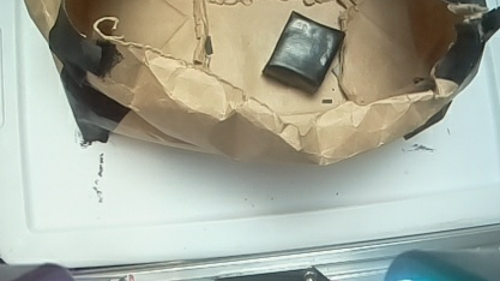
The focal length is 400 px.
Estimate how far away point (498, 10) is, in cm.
17.6
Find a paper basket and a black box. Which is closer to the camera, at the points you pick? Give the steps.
Paper basket: pixel (217, 113), depth ≈ 18.3 cm
Black box: pixel (303, 49), depth ≈ 27.8 cm
Depths: 18.3 < 27.8
Closer to the camera: paper basket
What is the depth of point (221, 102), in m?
0.184
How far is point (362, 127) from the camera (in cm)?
18.8
